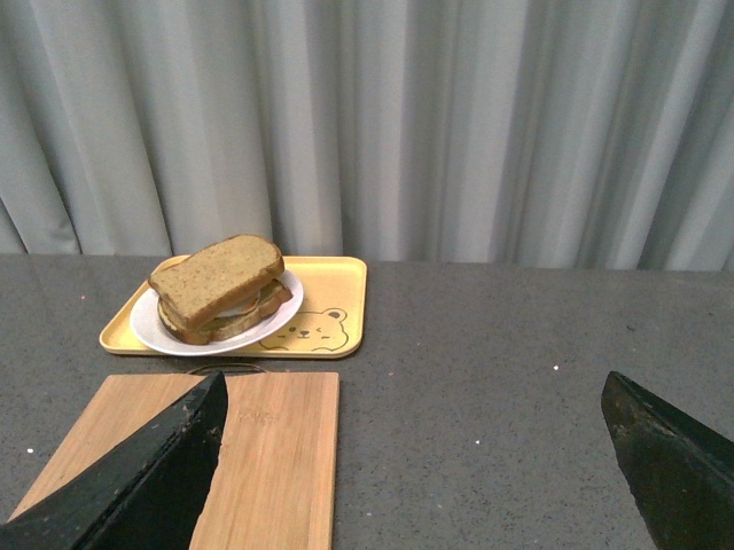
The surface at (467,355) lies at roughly 52.6 centimeters from the camera.
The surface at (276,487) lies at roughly 35.4 centimeters from the camera.
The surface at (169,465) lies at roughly 7.5 centimeters from the camera.
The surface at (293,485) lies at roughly 35.5 centimeters from the camera.
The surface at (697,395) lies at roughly 47.2 centimeters from the camera.
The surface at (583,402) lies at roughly 46.2 centimeters from the camera.
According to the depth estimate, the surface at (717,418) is 44.5 centimeters from the camera.
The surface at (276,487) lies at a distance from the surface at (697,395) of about 43.4 centimeters.
